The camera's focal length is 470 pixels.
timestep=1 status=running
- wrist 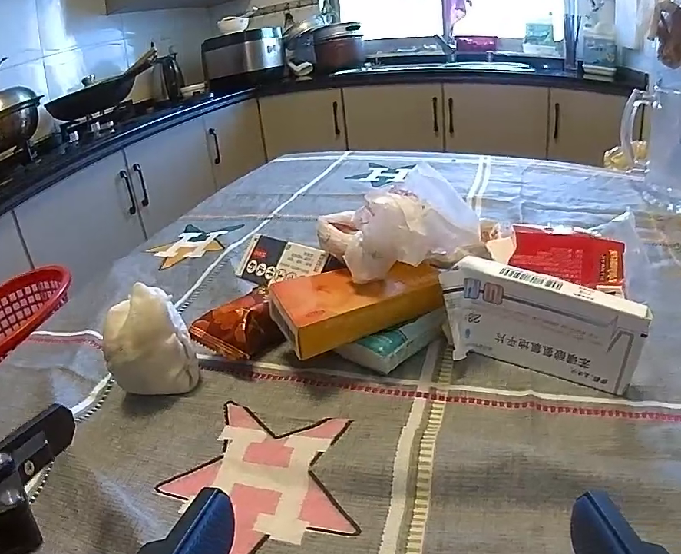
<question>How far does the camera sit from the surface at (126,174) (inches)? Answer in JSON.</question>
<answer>{"answer_in": 47.1}</answer>
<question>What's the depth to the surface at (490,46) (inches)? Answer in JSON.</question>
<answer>{"answer_in": 72.2}</answer>
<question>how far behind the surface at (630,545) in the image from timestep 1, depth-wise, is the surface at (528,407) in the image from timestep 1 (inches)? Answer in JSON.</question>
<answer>{"answer_in": 6.1}</answer>
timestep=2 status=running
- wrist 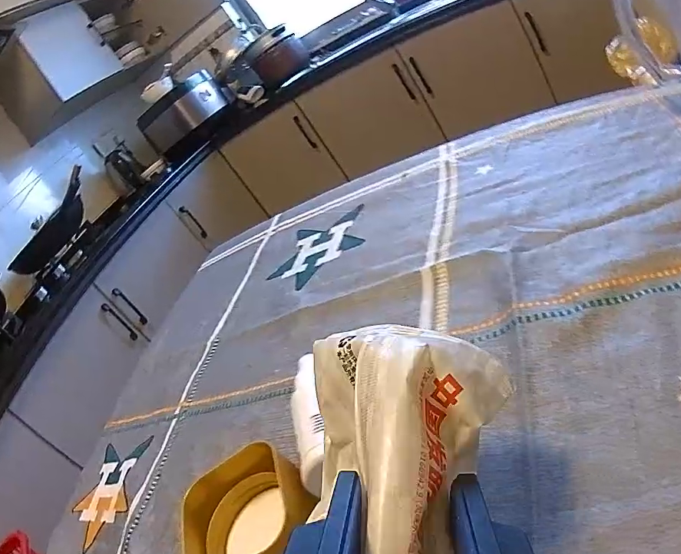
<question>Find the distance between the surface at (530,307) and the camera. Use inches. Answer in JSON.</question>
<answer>{"answer_in": 8.8}</answer>
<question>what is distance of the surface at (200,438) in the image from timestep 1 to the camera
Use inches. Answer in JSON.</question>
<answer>{"answer_in": 9.1}</answer>
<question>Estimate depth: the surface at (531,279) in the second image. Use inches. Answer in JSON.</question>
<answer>{"answer_in": 9.3}</answer>
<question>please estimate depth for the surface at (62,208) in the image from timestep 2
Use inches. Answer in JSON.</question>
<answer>{"answer_in": 46.9}</answer>
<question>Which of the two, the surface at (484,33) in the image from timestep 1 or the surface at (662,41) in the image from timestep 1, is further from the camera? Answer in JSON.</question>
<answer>{"answer": "surface at (484,33) in the image from timestep 1"}</answer>
